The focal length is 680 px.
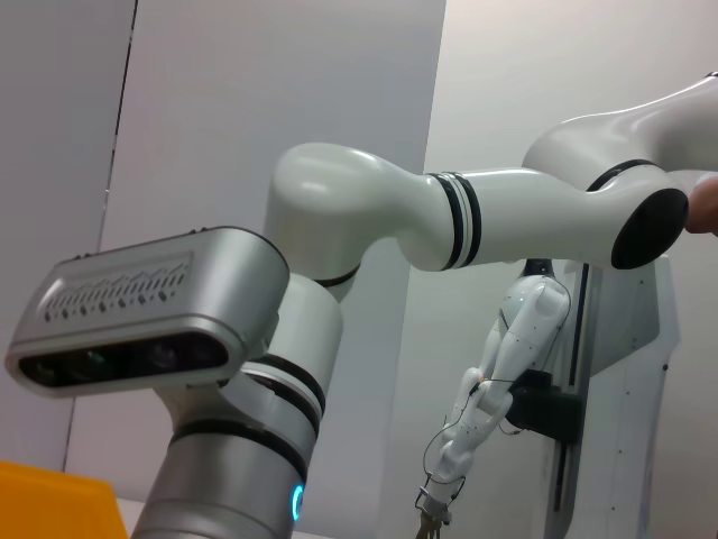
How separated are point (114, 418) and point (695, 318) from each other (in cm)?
233.1

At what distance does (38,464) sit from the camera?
32.53 inches

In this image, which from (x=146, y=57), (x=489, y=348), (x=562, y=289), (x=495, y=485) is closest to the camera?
(x=146, y=57)

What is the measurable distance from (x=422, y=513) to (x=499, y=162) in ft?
4.319

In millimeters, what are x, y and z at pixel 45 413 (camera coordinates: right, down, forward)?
(-372, 172, 840)

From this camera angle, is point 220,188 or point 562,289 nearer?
point 220,188

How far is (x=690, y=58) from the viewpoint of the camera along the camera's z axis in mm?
2560

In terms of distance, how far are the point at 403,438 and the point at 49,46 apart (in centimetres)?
209.0

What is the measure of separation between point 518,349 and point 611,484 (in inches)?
18.35

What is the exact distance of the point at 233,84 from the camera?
0.902 metres

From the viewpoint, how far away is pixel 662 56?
2.569 m

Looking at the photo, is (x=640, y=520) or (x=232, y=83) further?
(x=640, y=520)

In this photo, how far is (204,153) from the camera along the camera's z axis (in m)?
0.902

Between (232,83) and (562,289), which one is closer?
(232,83)

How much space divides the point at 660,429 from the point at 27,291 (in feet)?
7.990

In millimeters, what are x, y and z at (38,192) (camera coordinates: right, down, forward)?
(-360, -92, 794)

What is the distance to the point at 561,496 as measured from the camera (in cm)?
199.7

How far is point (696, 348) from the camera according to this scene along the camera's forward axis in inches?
101.98

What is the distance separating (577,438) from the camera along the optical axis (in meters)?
1.974

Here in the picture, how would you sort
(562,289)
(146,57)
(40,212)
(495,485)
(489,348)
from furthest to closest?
1. (495,485)
2. (489,348)
3. (562,289)
4. (146,57)
5. (40,212)

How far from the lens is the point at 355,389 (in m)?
0.867

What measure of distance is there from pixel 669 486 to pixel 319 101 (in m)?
2.335

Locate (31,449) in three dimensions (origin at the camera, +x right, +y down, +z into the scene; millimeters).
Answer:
(-375, 208, 811)
